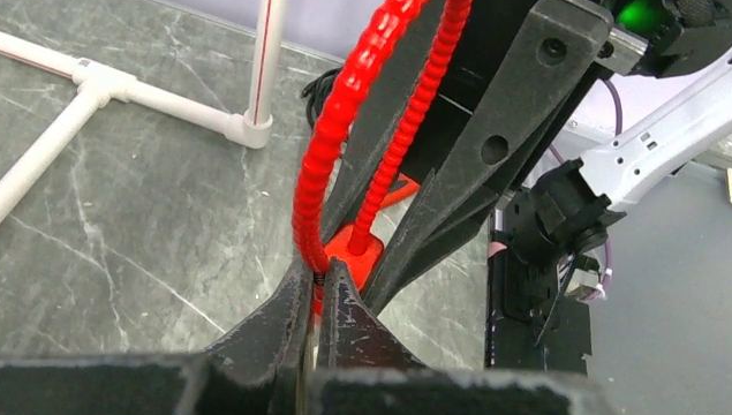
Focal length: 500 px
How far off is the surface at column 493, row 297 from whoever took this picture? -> About 23 inches
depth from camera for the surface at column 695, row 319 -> About 26 inches
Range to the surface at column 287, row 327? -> About 4 inches
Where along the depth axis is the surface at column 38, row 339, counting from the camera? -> About 17 inches
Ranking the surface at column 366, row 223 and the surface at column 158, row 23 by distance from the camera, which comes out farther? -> The surface at column 158, row 23
